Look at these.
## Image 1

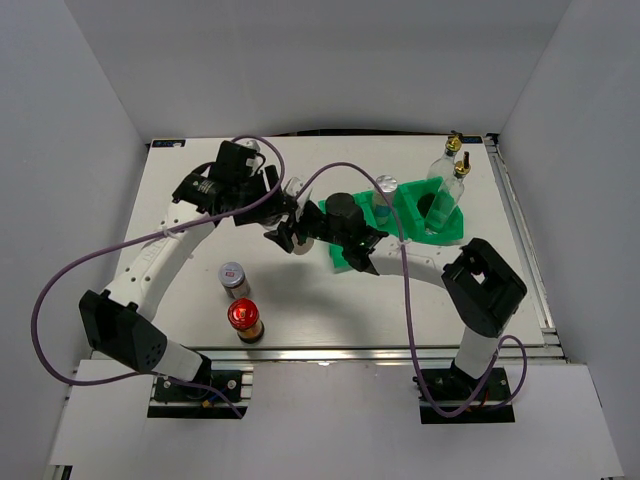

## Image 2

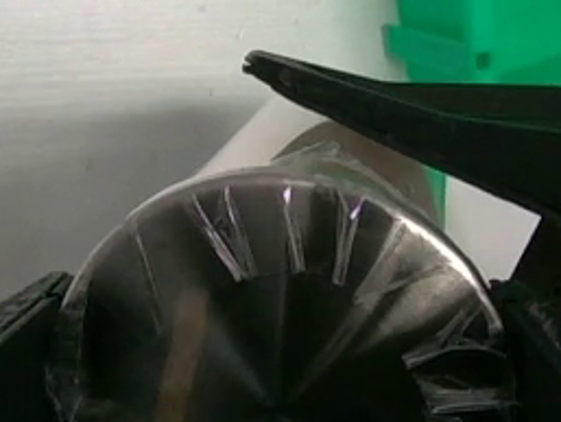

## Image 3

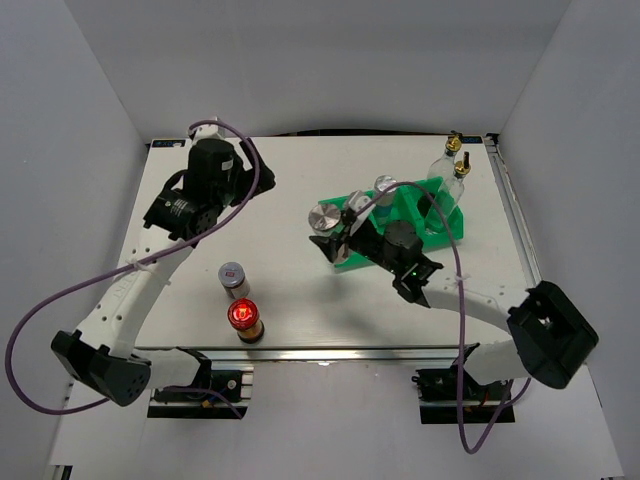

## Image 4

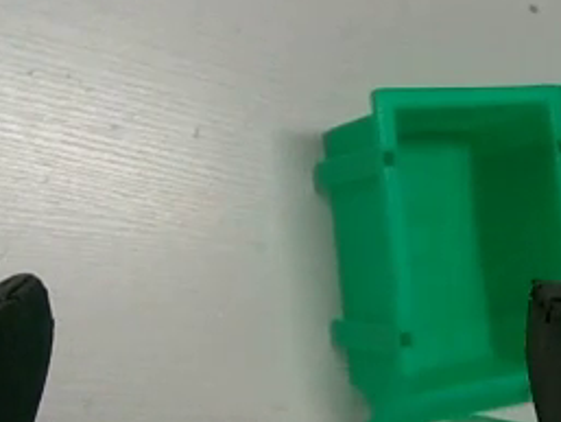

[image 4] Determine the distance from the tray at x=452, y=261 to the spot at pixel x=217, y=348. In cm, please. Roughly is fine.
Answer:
16
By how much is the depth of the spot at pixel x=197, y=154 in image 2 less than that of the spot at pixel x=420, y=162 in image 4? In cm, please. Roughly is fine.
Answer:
15
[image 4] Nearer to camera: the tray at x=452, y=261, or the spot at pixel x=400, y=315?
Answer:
spot at pixel x=400, y=315
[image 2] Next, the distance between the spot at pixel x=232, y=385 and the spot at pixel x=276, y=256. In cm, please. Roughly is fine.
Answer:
2
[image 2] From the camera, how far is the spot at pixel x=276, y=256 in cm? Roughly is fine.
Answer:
12
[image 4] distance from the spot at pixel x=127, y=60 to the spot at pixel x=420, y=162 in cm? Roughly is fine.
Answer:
18
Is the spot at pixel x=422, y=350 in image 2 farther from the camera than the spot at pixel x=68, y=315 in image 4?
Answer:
no
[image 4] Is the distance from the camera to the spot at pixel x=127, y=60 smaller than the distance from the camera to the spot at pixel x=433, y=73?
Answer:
yes
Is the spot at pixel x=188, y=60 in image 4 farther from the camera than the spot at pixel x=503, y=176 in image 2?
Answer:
yes
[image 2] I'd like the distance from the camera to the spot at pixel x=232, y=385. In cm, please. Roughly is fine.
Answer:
12
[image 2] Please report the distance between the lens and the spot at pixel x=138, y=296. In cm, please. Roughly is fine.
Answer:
12
